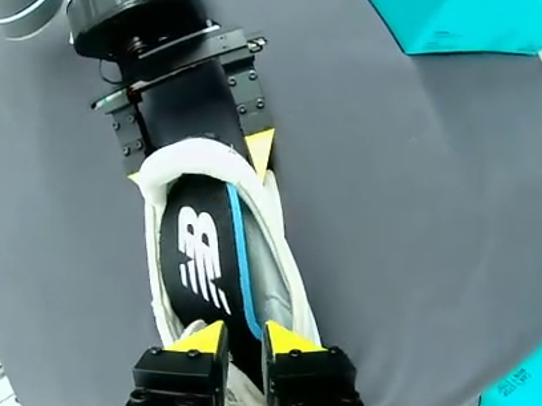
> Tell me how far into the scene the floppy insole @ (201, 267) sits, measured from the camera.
13.0 cm.
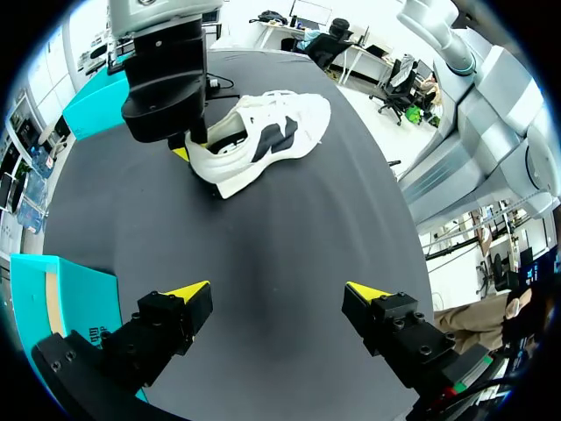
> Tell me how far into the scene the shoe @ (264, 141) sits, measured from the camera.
25.8 cm.
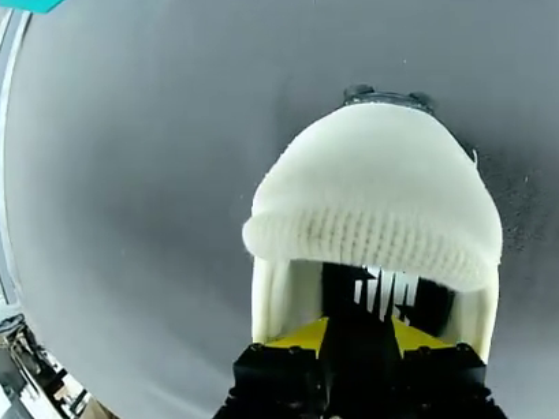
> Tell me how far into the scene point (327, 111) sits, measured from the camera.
14.4 cm.
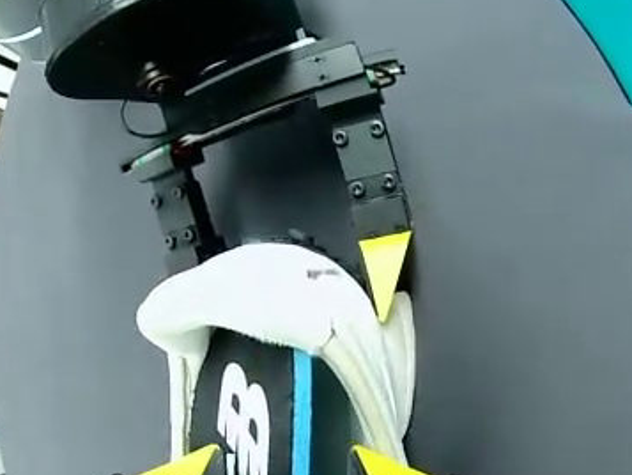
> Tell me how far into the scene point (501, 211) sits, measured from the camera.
17.4 cm.
